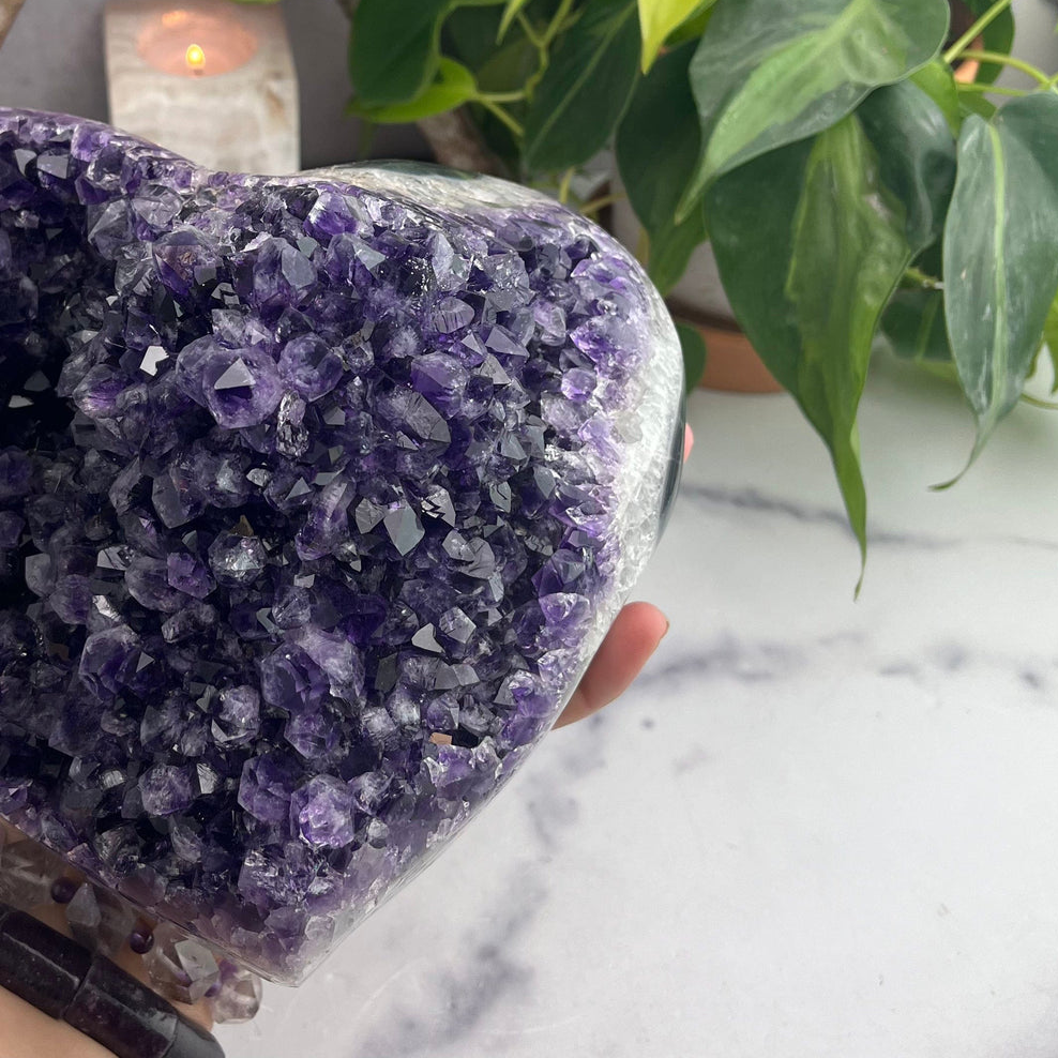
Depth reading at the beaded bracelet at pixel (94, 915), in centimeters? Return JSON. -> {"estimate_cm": 42.9}
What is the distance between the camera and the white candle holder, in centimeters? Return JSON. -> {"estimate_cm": 64.2}
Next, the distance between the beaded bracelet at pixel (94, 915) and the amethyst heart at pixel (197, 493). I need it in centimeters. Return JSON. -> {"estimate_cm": 11.8}
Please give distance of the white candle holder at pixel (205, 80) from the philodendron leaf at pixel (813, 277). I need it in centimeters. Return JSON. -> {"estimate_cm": 22.5}
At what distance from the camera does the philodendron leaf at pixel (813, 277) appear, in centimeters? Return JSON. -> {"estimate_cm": 51.8}
